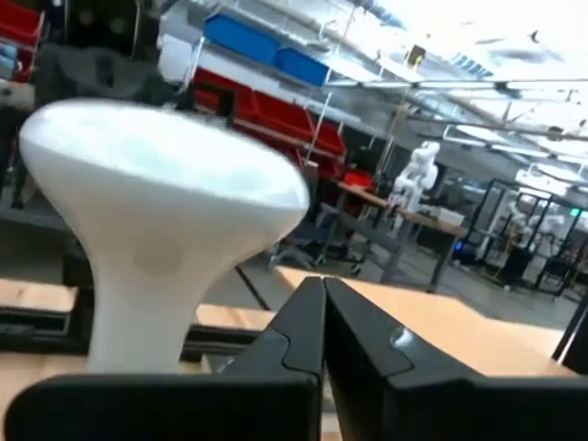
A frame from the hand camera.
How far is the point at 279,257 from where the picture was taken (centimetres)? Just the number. 398.1
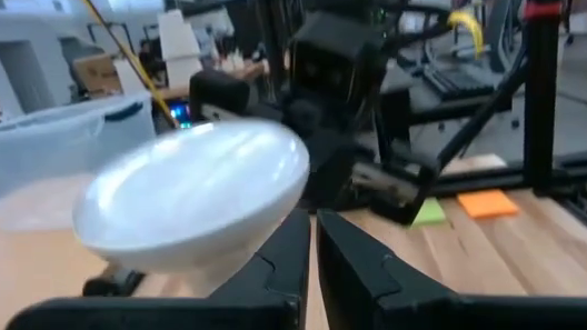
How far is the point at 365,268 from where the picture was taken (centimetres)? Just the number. 6.8
